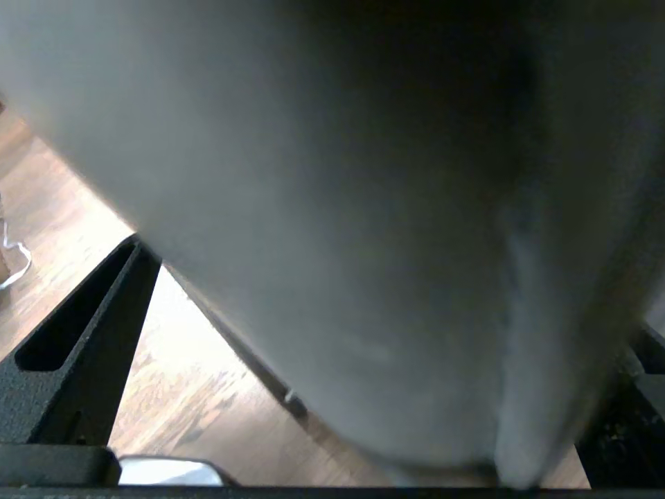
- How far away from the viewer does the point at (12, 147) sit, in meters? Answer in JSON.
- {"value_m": 1.885}
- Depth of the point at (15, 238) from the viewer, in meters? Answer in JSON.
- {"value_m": 1.436}
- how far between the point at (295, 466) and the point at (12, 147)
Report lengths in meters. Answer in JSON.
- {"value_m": 1.973}
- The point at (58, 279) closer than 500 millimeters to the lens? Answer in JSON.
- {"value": false}
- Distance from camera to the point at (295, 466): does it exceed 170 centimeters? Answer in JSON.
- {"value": false}
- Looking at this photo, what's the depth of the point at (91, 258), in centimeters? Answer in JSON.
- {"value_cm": 123.3}
